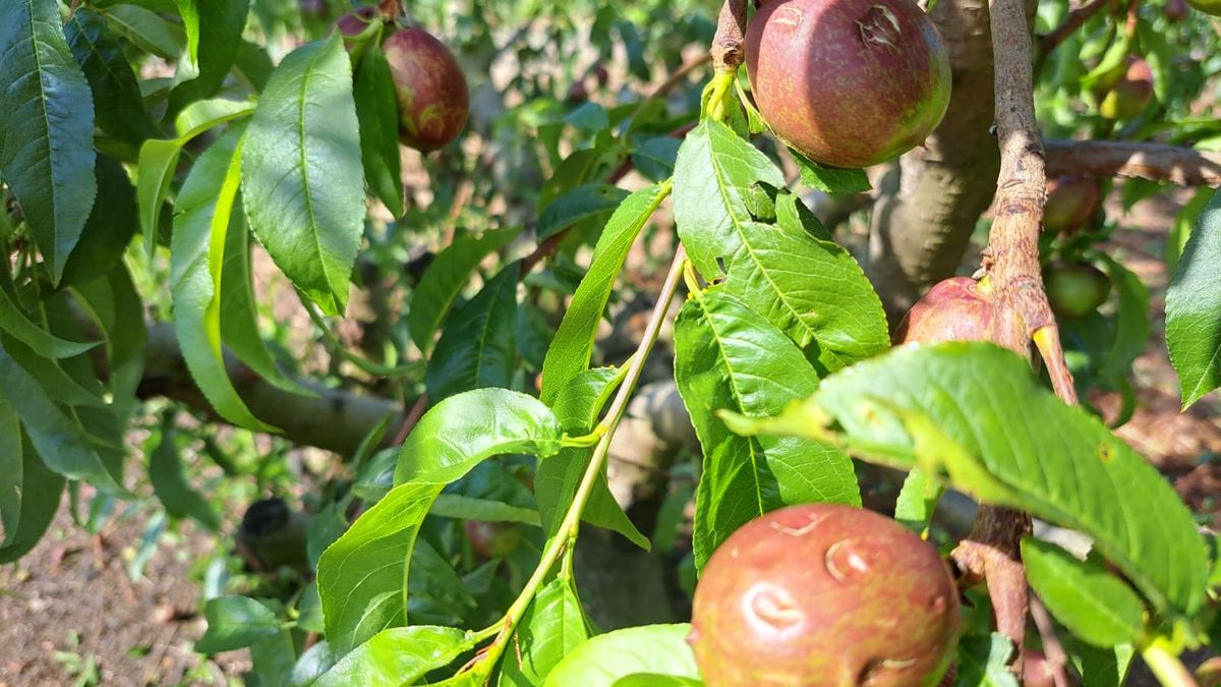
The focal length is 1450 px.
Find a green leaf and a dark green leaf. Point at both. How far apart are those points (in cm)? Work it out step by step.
Green leaf: pixel (1009, 452), depth ≈ 27.7 cm
Dark green leaf: pixel (206, 272), depth ≈ 46.9 cm
Difference in the image plane ≈ 21.2 cm
Depth difference = 46.9 - 27.7 = 19.2 cm
Straight-line distance = sqrt(difference in the image plane^2 + depth difference^2) = sqrt(21.2^2 + 19.2^2) = 28.6 cm
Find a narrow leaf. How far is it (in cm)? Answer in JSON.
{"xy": [307, 171], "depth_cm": 44.3}
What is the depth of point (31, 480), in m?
0.586
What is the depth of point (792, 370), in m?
0.360
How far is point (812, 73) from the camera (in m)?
0.382
